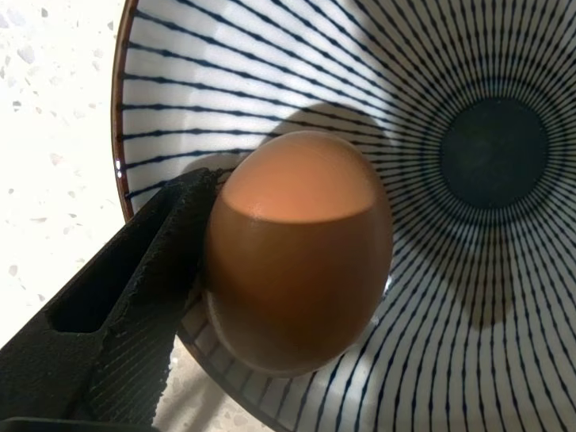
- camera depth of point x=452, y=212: 0.137 meters
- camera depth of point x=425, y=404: 0.143 meters
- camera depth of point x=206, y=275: 0.113 meters
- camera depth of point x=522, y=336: 0.143 meters
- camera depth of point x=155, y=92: 0.117 meters
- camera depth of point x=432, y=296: 0.143 meters
